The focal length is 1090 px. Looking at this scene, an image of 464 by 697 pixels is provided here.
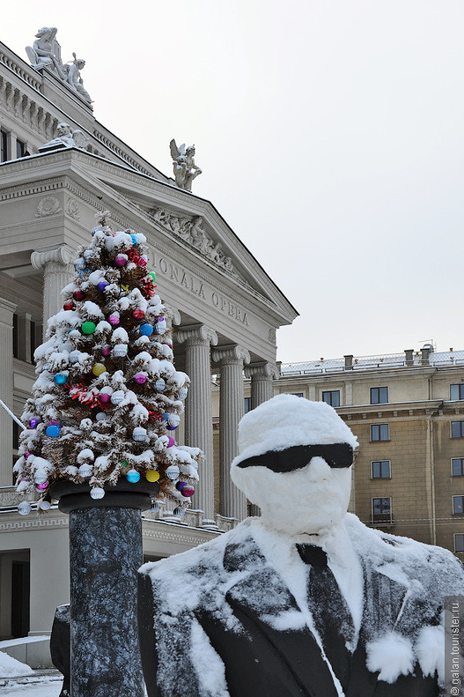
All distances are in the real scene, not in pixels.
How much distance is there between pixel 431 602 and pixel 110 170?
95.6 ft

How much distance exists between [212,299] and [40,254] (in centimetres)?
1004

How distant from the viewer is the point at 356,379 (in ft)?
205

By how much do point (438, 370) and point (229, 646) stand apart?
59.9 m

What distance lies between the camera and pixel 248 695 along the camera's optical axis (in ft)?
10.3

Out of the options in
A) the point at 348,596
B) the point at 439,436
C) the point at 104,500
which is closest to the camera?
the point at 348,596

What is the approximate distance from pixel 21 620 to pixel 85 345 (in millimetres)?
22339

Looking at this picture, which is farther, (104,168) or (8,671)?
(104,168)

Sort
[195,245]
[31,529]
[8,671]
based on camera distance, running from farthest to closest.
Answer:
[195,245] → [31,529] → [8,671]

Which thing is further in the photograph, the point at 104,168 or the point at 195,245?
the point at 195,245

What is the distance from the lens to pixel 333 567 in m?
3.31

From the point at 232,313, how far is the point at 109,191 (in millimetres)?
10211

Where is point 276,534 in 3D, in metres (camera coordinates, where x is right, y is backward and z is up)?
(0.14, -3.35, -0.57)

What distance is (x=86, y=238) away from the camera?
30774 millimetres

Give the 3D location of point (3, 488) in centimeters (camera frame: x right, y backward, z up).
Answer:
(-629, -3017, -386)

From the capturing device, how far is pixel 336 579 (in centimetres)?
329

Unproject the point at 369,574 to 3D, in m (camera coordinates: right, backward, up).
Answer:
(0.42, -3.34, -0.69)

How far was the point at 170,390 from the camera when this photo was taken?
13648 millimetres

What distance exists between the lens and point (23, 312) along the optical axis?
1449 inches

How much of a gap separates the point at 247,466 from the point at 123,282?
10.2 m

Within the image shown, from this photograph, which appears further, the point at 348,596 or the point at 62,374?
the point at 62,374

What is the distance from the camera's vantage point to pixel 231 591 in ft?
10.6

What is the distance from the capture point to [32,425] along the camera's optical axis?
13.4 meters
